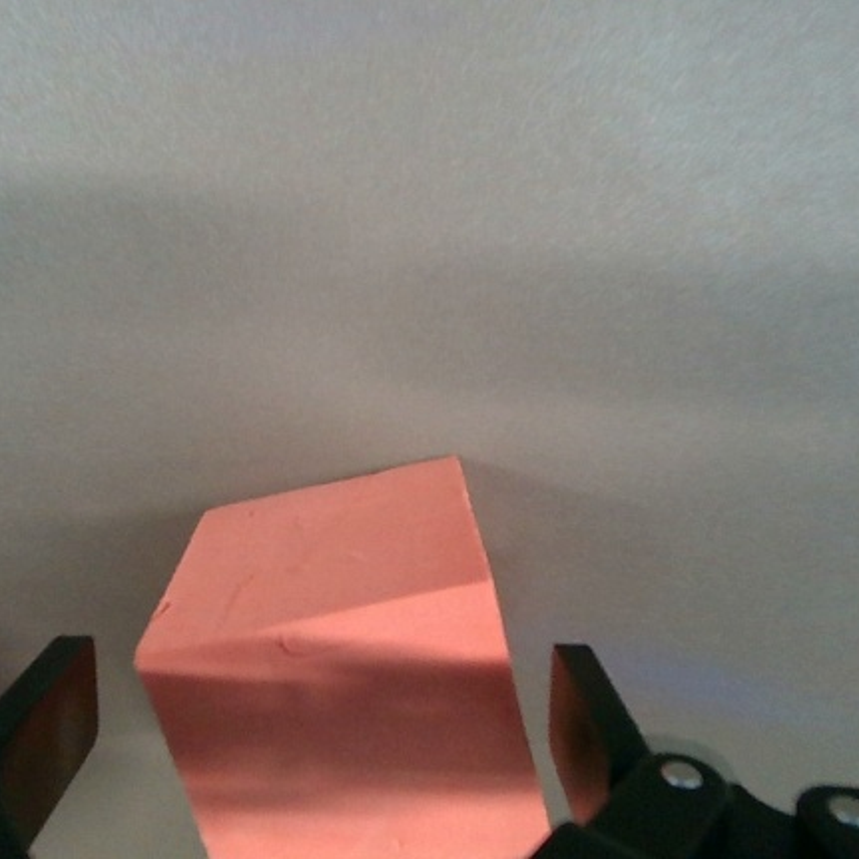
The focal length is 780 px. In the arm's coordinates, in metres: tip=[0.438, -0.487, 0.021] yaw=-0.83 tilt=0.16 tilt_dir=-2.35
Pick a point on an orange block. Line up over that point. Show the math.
Orange block: at (323, 670)
Going straight down, the gripper lands at: (324, 681)
Offset right in the image ≈ 0.002 m
Offset up in the image ≈ 0.023 m
Image right, in the arm's axes = (cos(yaw), sin(yaw)) = (cos(-0.83), sin(-0.83)) = (0.675, -0.738)
Image up, in the arm's axes = (-sin(yaw), cos(yaw)) = (0.738, 0.675)
Move = offset right * image right + offset up * image up = 0.002 * (0.675, -0.738) + 0.023 * (0.738, 0.675) = (0.018, 0.014) m
Goal = tip + move = (0.438, -0.487) + (0.018, 0.014) = (0.456, -0.473) m
Distance to move = sqrt(0.018^2 + 0.014^2) = 0.023 m
Already lined up (within 0.02 m)? 0.023 >= 0.02, so no
